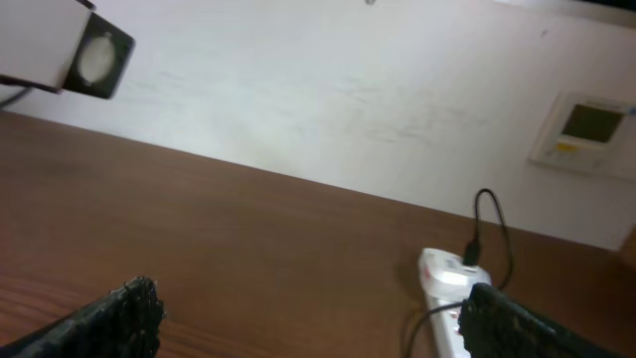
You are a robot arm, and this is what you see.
### How far is the point at (502, 180) away from the point at (325, 177) in millimeters?
Somewhere around 331 millimeters.

### Checking: how far is the point at (438, 107) from my camera right now in millimeters?
Its depth is about 562 millimeters.

### how far is the point at (510, 321) from the point at (175, 155) in real life
In millimeters, please.
They're about 649 millimeters apart.

